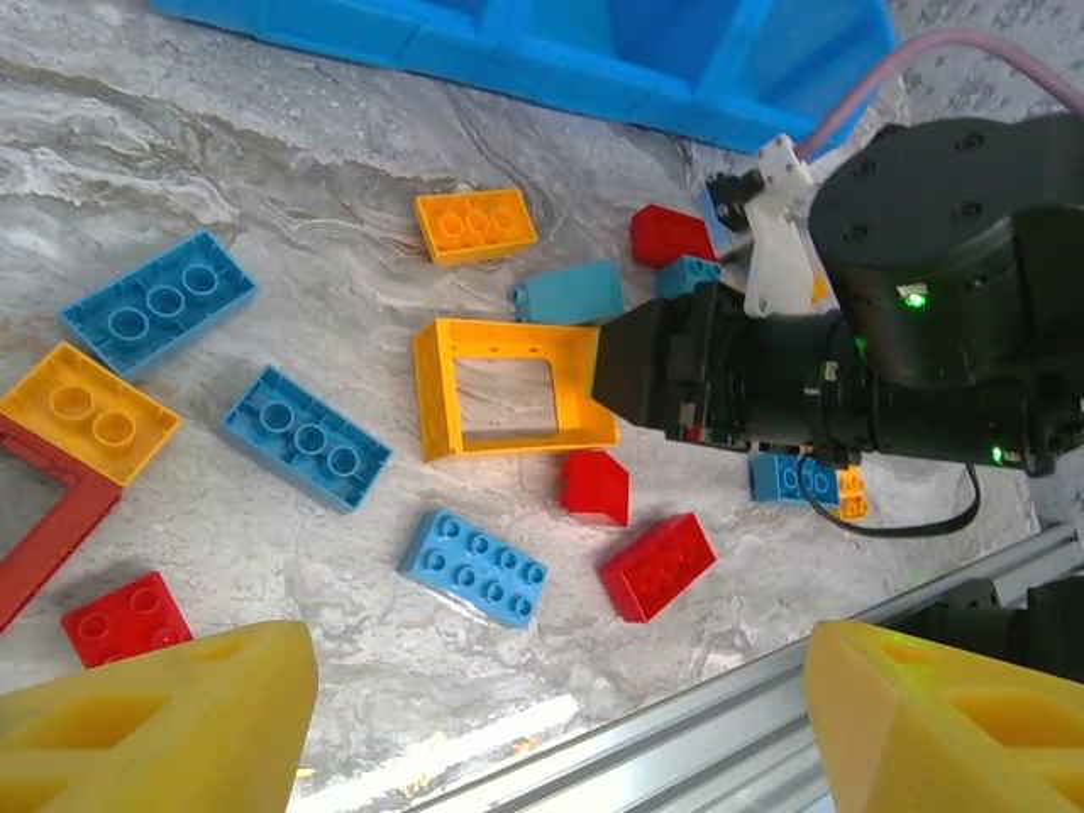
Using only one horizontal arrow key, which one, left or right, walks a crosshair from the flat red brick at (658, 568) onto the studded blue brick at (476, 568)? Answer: Left
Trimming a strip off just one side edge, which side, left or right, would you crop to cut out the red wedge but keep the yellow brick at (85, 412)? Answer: Right
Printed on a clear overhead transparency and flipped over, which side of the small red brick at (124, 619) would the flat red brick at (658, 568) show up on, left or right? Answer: Left
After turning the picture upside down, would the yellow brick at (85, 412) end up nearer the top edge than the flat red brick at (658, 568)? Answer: No
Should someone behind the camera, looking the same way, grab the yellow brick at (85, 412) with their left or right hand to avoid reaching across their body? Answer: Left
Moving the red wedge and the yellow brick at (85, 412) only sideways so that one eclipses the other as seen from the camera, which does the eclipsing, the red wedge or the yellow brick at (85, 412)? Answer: The yellow brick
